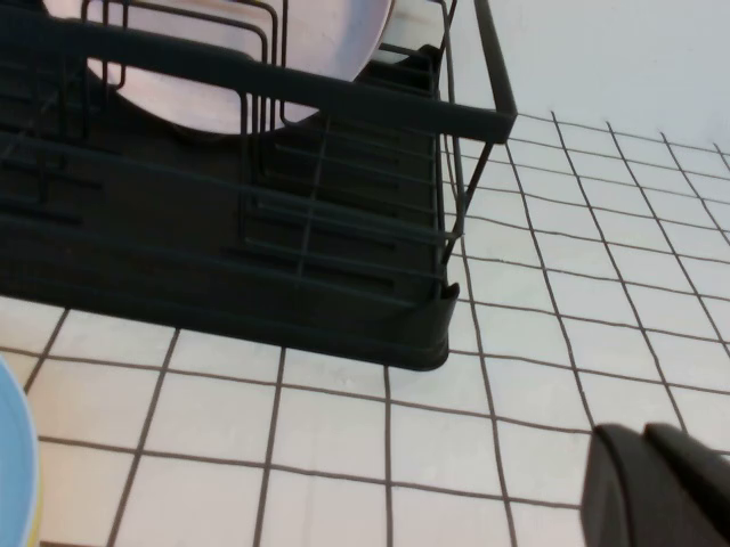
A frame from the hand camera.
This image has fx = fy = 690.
Given the plate at (x=332, y=34) and the gridded table at (x=343, y=423), return the one farther from the camera.
the plate
the depth at the surface at (x=519, y=403)?
31.2 cm
Depth to the surface at (x=142, y=464), please.
25.3 cm
Estimate depth: the surface at (x=289, y=325).
30.5 cm
camera to the surface at (x=595, y=246) distance pls
41.8 cm
Which of these two is further from the camera: the surface at (x=285, y=464), the surface at (x=375, y=269)?
the surface at (x=375, y=269)
distance camera the surface at (x=614, y=267)
40.6 cm
